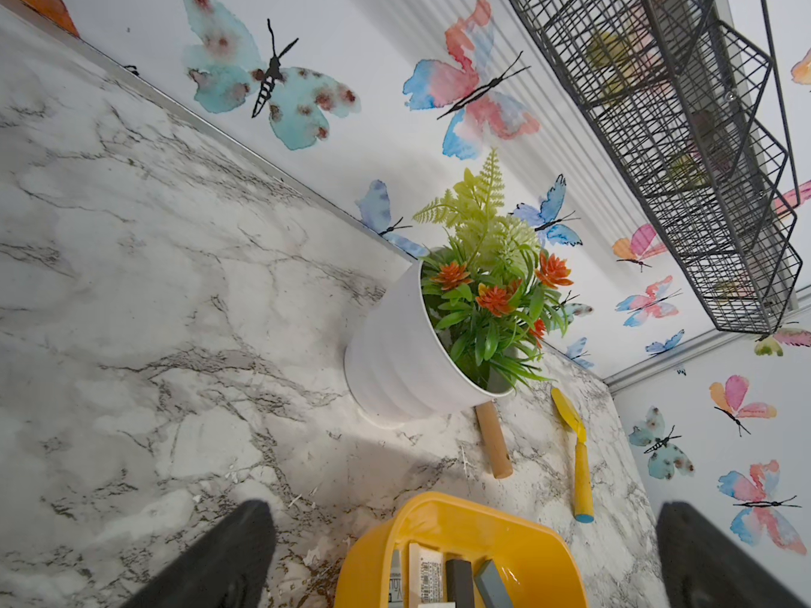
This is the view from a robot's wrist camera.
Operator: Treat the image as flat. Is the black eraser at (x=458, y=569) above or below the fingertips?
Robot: The black eraser at (x=458, y=569) appears below the fingertips in the image.
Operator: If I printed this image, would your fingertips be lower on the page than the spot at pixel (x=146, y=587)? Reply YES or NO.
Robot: NO.
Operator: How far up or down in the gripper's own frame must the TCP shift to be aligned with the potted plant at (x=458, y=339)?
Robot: You'd move 3.3 inches down.
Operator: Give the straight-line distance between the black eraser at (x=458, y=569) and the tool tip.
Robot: The gap is 11.7 inches.
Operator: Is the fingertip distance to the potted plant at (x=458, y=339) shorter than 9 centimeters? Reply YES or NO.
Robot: NO
